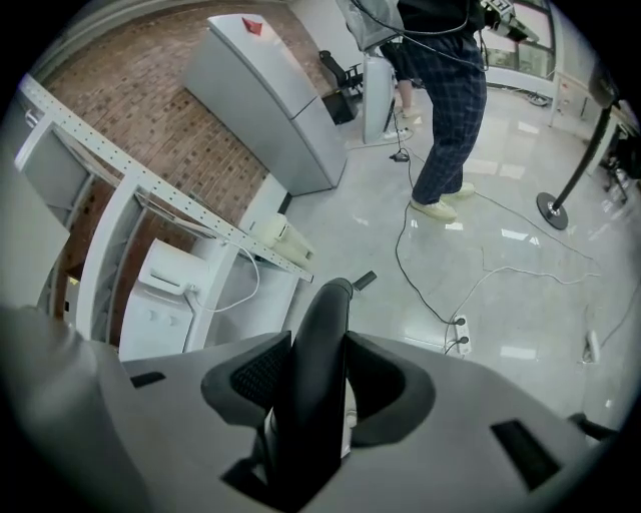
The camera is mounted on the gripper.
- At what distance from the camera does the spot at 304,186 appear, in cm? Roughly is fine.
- About 139 cm.
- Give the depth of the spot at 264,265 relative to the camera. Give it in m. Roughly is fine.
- 1.09 m or so.
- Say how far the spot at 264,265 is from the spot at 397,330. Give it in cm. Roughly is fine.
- About 95 cm.
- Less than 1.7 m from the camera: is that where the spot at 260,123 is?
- Yes.
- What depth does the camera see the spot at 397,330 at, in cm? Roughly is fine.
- Approximately 67 cm.
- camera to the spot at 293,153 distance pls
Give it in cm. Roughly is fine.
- The spot at 293,153 sits about 104 cm away.
